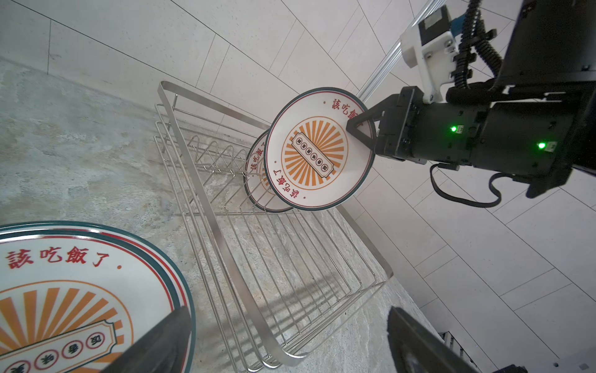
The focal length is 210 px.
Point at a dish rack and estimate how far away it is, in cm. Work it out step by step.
Location: (290, 271)
Edge pixels: (154, 137), (329, 336)
Size in pixels = √((329 - 154)² + (336 - 137)²) = 265 px
Physical size ≈ 46.1 cm
Depth = focal length × physical size / size in pixels = 210 × 46.1 / 265 = 36.5 cm
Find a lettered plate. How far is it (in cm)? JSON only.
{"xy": [92, 285], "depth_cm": 18.6}
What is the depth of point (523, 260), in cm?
54.2
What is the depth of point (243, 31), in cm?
48.4
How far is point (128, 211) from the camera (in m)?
0.273
